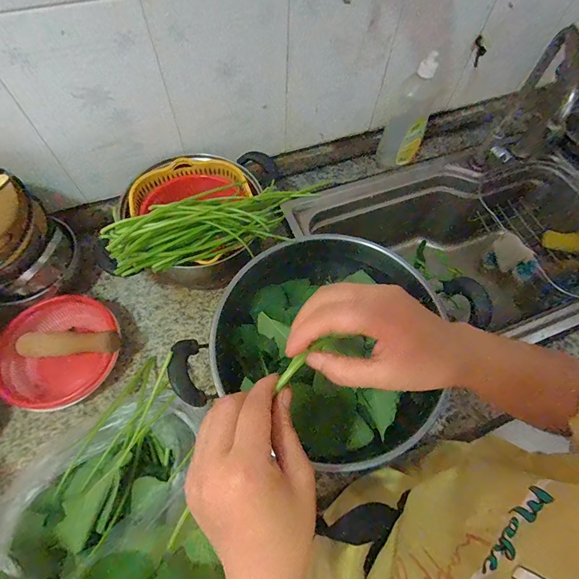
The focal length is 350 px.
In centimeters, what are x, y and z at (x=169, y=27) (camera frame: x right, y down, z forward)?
(-16.5, -35.9, 47.6)

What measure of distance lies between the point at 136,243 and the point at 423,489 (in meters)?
0.461

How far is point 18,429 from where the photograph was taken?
1.728 feet

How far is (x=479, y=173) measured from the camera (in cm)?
84.6

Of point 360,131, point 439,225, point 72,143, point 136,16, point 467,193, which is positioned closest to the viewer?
point 136,16

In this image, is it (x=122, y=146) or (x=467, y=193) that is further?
(x=467, y=193)

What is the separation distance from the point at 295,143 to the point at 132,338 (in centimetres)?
50.2

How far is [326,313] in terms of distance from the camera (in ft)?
0.766

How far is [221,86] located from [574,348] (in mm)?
771

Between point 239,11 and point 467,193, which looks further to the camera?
point 467,193

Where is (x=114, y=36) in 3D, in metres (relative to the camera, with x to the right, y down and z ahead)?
(-0.235, -0.341, 0.466)

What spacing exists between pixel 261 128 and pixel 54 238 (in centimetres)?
41.6

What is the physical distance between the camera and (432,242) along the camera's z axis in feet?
3.253

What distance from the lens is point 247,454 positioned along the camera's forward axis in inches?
7.68

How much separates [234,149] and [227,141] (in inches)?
0.96

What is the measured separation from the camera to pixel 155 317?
61.4cm

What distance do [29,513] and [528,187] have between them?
115.6 centimetres

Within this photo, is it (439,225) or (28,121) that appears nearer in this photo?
(28,121)

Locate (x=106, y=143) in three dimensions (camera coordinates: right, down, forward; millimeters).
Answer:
(-306, -245, 580)

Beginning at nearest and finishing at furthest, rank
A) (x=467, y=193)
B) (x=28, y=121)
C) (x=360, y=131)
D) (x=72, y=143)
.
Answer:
(x=28, y=121) < (x=72, y=143) < (x=360, y=131) < (x=467, y=193)

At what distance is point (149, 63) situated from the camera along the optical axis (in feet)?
1.654

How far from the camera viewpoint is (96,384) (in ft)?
1.745

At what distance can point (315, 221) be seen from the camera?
0.752m
